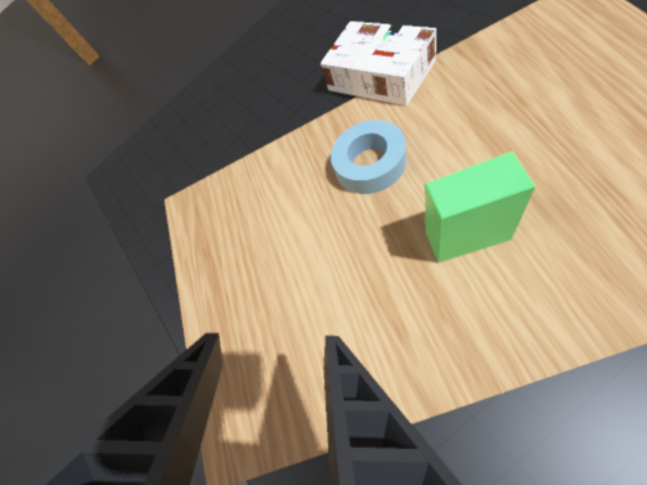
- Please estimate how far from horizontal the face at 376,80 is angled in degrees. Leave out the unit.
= 90
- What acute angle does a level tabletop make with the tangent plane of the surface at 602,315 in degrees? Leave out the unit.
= 0
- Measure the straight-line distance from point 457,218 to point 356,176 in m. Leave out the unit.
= 0.099
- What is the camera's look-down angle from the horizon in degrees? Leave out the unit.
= 59
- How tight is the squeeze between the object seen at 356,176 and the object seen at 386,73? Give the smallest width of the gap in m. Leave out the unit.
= 0.035
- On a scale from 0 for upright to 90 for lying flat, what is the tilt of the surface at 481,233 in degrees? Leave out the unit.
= 0
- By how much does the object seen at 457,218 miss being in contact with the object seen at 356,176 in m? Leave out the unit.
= 0.051
